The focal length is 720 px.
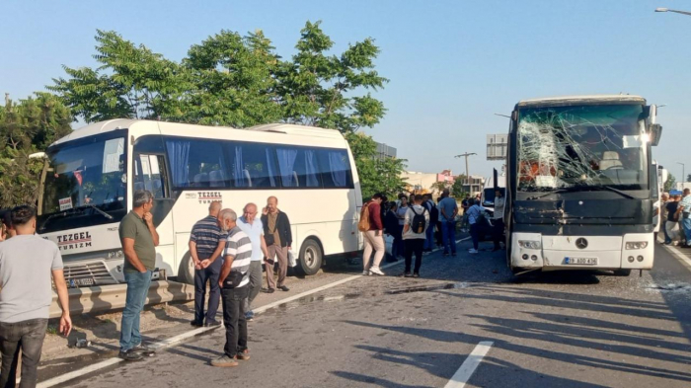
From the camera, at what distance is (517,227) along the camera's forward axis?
1313 cm

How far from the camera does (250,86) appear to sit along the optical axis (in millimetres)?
27516

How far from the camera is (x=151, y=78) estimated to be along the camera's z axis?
74.9 feet

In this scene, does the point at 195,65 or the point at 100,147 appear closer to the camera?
the point at 100,147

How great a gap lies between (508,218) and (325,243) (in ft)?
16.4

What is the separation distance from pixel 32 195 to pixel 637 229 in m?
16.0

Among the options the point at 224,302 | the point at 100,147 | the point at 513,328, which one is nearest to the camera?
the point at 224,302

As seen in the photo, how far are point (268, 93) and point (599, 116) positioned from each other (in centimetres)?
2135

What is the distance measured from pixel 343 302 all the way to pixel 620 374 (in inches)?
226

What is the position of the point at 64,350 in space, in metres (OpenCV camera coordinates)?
(-3.32, 1.86, 8.55)

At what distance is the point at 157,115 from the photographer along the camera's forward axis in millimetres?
23656

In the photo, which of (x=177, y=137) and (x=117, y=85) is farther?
(x=117, y=85)

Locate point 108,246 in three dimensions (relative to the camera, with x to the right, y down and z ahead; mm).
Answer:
(-3983, 878, 12125)

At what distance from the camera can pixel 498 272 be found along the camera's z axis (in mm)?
16172

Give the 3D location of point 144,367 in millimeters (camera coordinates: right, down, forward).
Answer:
(-2100, 1816, 7555)

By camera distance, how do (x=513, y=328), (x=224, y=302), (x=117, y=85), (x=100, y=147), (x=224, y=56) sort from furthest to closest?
(x=224, y=56) > (x=117, y=85) > (x=100, y=147) > (x=513, y=328) > (x=224, y=302)

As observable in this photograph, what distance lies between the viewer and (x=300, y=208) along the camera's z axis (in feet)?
54.1

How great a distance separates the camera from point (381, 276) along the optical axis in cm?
1574

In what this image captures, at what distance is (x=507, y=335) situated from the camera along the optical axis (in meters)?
8.81

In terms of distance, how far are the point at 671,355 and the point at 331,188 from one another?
10907 millimetres

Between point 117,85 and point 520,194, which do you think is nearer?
point 520,194

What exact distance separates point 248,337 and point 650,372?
15.5 feet

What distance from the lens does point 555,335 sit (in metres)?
8.83
